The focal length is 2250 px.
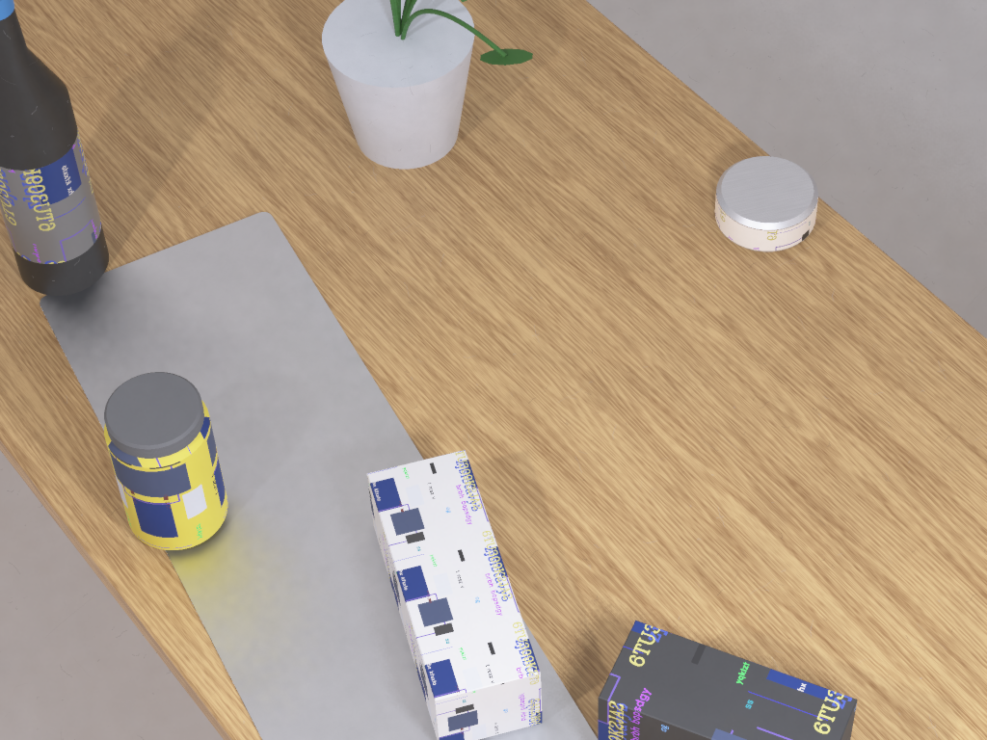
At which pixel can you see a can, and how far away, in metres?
(766, 203), 1.865 metres

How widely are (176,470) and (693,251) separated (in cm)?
50.2

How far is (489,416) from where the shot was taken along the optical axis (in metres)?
1.779

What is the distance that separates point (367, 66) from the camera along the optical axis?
186.9 centimetres

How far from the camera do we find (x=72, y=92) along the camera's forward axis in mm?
2029

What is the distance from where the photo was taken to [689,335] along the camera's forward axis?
1824 millimetres

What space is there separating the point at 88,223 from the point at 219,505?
0.289m

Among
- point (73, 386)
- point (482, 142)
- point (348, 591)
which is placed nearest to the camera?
point (348, 591)

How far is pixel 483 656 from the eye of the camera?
1556mm

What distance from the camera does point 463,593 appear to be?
1.590 meters

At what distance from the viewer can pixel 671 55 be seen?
3.047m

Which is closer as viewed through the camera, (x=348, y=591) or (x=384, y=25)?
(x=348, y=591)

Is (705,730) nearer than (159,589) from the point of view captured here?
Yes

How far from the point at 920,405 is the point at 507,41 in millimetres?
539

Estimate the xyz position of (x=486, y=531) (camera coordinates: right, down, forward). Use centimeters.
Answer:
(-0.5, 11.7, 162.3)

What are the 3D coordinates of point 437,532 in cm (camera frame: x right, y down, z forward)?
(-4.1, 11.7, 162.4)

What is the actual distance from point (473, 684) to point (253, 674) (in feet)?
0.609

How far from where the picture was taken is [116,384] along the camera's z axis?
181.0 cm

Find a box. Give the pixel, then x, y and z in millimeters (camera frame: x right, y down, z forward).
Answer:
(455, 599), at (-27, 162, 1587)
